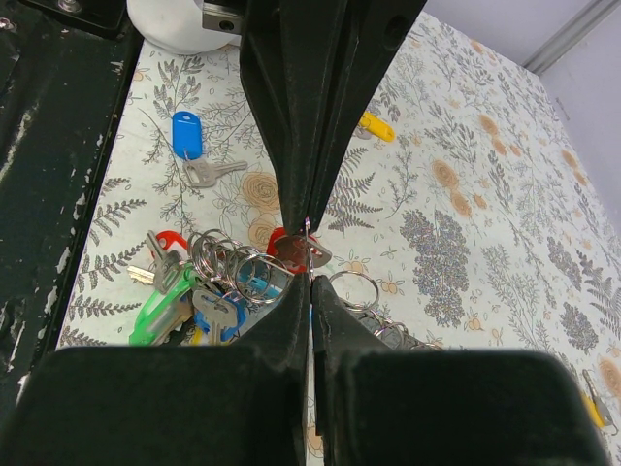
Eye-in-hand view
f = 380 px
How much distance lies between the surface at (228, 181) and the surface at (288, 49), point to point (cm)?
roughly 19.0cm
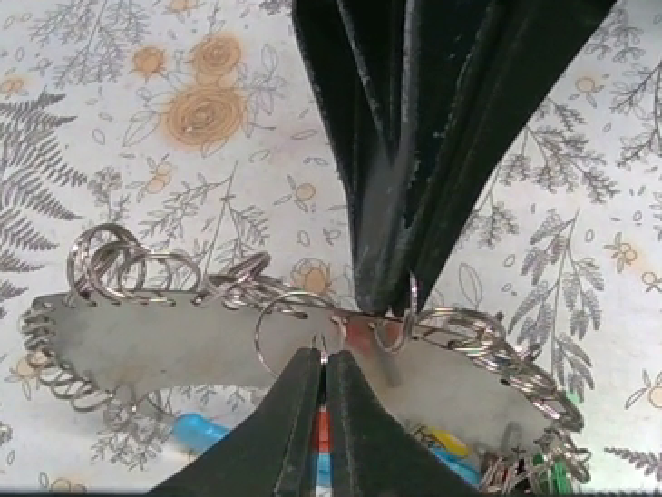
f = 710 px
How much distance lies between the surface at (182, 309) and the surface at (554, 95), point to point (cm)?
roughly 23.8cm
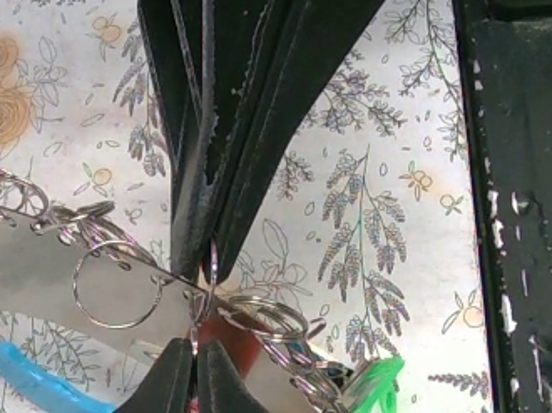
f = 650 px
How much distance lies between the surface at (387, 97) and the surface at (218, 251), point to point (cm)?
roughly 18.5cm
